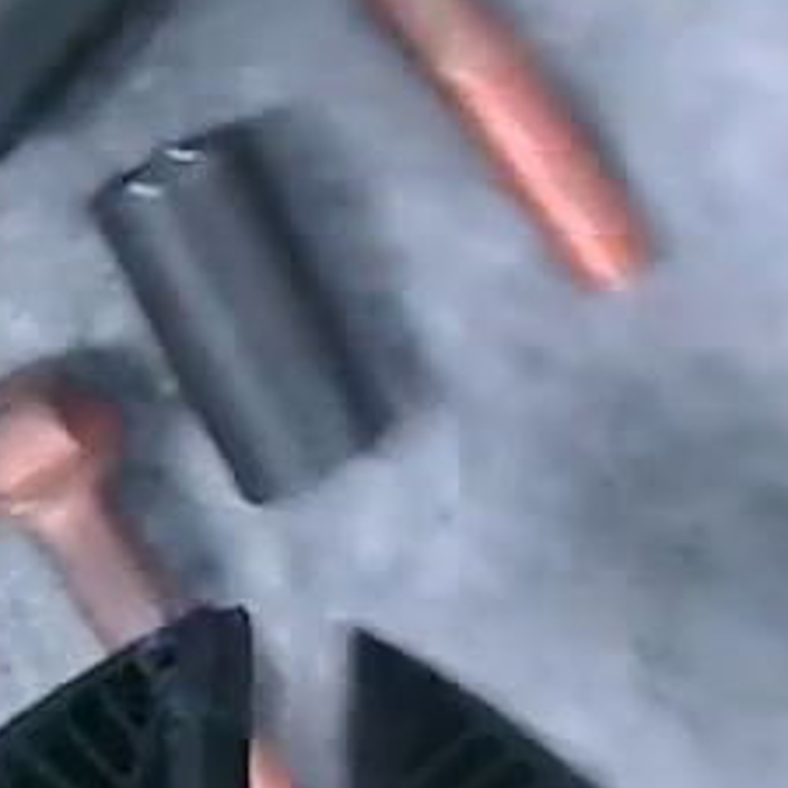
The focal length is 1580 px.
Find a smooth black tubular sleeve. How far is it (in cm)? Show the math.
Location: (211, 253)
Edge pixels: (173, 145), (313, 481)
Apparent size = sqrt((313 - 173)^2 + (481 - 145)^2) = 364 px
Actual size: about 3.4 cm
Depth = focal length * actual size / apparent size = 1580 * 3.4 / 364 = 14.8 cm
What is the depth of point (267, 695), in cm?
17.8
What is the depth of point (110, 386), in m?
0.17
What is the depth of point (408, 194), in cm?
16.1
